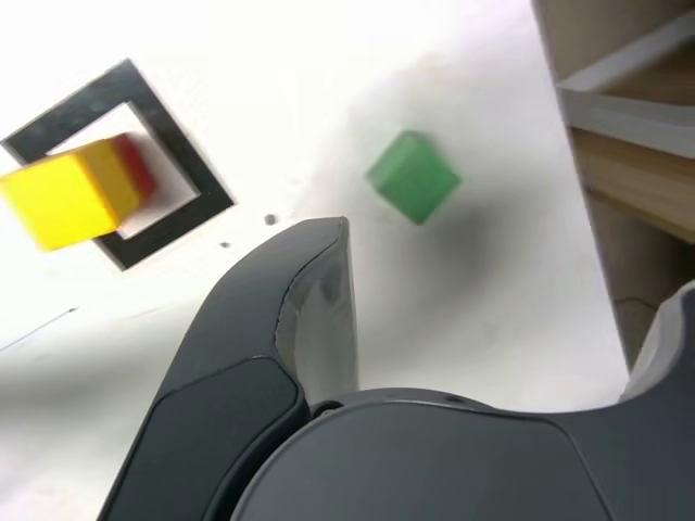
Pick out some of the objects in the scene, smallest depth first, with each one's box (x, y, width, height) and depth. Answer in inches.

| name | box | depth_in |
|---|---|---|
| yellow block | [0, 140, 140, 110] | 7.9 |
| black square frame | [0, 60, 233, 210] | 9.9 |
| green cube | [367, 131, 93, 94] | 10.2 |
| red block | [111, 134, 44, 69] | 10.2 |

